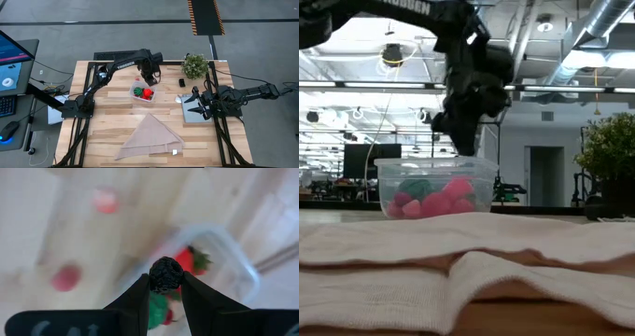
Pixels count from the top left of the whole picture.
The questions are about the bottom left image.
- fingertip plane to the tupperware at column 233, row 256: 14cm.
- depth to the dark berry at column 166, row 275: 10cm.
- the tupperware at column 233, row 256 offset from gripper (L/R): Right 13cm.
